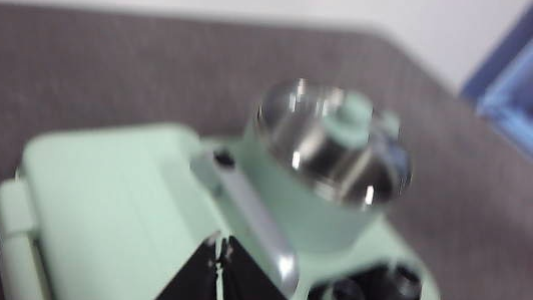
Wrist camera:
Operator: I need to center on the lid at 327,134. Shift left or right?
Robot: right
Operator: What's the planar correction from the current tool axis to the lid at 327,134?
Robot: 10.1 centimeters right and 7.4 centimeters down
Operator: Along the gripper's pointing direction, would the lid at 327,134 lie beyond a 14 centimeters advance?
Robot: yes
